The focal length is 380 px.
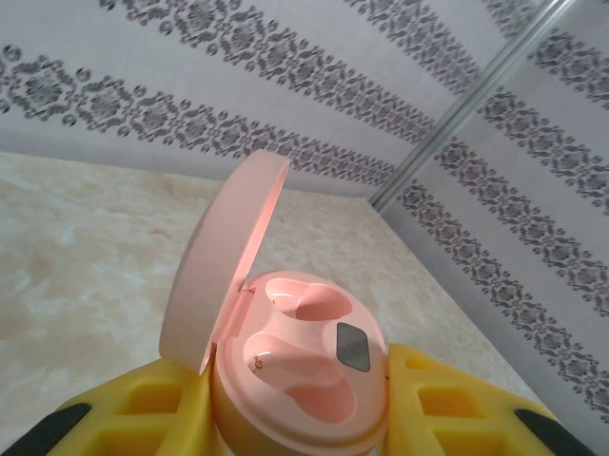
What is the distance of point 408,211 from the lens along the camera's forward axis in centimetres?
93.6

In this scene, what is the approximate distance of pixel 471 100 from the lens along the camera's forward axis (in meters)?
0.823

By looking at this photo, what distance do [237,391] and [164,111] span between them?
0.459m

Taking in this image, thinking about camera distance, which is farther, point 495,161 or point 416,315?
point 495,161

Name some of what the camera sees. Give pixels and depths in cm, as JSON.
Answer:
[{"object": "open pink oval case", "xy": [314, 381], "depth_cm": 7.9}]

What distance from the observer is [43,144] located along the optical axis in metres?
0.410

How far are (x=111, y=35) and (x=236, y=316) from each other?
395mm

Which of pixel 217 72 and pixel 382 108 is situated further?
pixel 382 108

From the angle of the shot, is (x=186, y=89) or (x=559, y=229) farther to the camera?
(x=559, y=229)

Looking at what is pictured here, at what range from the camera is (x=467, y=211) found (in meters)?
0.845

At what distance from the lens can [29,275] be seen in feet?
0.997

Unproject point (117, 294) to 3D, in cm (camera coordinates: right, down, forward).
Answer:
(-16.4, 5.7, 33.8)

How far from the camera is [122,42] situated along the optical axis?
38.0 centimetres

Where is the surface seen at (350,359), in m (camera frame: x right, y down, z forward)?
(0.012, 0.029, 0.083)

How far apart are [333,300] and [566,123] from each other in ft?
2.733

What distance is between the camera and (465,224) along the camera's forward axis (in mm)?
846

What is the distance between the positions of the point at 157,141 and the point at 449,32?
20.85 inches

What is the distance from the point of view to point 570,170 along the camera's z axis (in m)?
0.719
